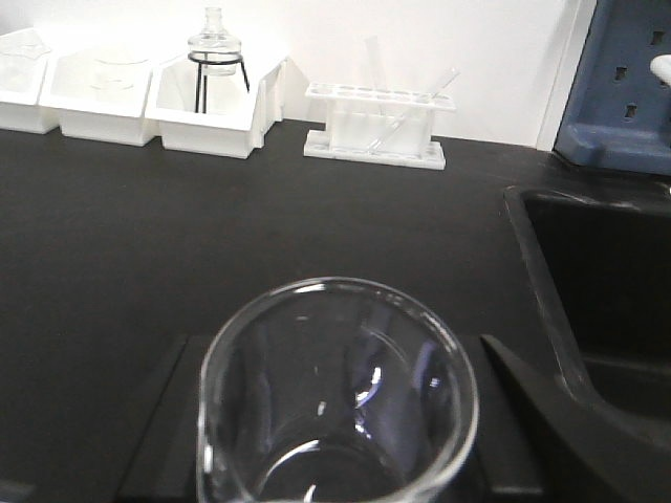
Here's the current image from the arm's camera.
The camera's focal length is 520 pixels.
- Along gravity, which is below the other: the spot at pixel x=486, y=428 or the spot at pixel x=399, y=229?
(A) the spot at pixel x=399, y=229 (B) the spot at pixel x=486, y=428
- (A)
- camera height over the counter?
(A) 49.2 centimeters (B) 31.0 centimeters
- (B)
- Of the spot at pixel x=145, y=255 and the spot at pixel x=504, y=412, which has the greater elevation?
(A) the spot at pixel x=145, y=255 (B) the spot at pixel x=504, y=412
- (B)
